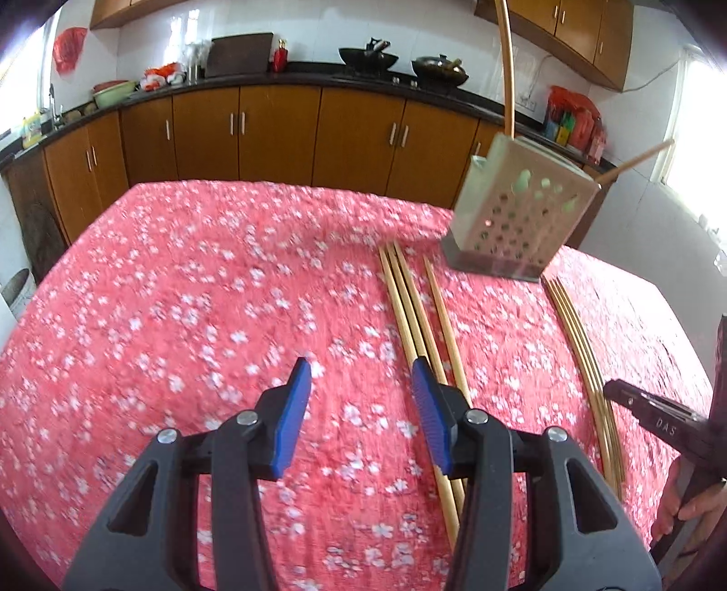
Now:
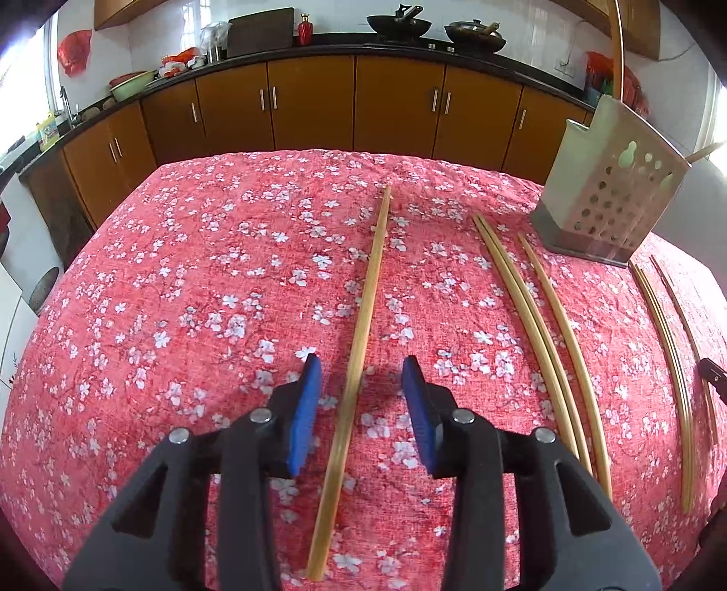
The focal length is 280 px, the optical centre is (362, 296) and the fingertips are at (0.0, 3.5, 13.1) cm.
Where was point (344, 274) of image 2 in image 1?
[271, 283]
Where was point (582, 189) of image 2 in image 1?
[477, 215]
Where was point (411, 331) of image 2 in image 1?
[315, 324]
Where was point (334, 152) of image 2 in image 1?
[280, 186]
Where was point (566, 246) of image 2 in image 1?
[468, 264]
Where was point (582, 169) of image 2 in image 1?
[478, 197]
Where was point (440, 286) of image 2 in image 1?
[343, 294]
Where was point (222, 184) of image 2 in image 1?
[187, 209]
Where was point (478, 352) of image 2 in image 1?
[366, 341]
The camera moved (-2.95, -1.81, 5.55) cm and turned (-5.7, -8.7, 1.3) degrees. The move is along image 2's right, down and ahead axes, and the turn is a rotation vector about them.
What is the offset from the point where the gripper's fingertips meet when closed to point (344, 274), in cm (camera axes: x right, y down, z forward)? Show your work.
In image 1: (271, 283)
Lens distortion: too large to triangulate
Depth by eye ~ 17.0 cm
Right of the camera = (x - centre x) * depth / focal length = (344 - 362) * 17.0 / 280 = -1.1 cm
Down from the camera = (y - centre y) * depth / focal length = (274 - 296) * 17.0 / 280 = -1.3 cm
From the fingertips = (right, down, depth) - fingertips = (-1.1, -1.3, 17.0) - (0.0, 3.5, 13.1) = (-1.1, -4.8, 3.9) cm
Would closing now pinch that exact spot? no
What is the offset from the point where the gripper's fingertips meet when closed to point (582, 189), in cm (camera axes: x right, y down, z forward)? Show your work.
In image 1: (477, 215)
Lens distortion: too large to triangulate
Depth by eye ~ 15.0 cm
Right of the camera ~ 16.6 cm
Down from the camera ~ -8.1 cm
From the fingertips = (right, down, depth) - fingertips = (16.6, -8.1, 15.0) - (0.0, 3.5, 13.1) = (16.6, -11.6, 1.9) cm
Would closing now pinch that exact spot? no
